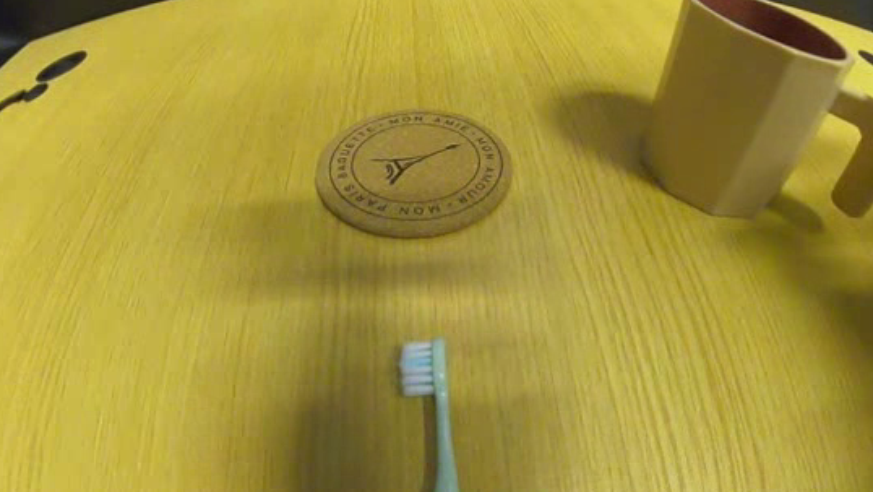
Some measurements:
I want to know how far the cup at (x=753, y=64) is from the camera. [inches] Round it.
In camera coordinates, the cup at (x=753, y=64) has a depth of 5in.
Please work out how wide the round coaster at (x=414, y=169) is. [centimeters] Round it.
A gripper closing on the round coaster at (x=414, y=169) needs an opening of about 9cm.
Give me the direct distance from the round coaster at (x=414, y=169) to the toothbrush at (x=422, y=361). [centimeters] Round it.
The distance from the round coaster at (x=414, y=169) to the toothbrush at (x=422, y=361) is 11cm.
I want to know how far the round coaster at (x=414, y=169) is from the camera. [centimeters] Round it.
Measured from the camera, the round coaster at (x=414, y=169) is 23cm away.
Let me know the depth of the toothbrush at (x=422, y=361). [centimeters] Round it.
From the viewpoint of this photo, the toothbrush at (x=422, y=361) is 17cm away.
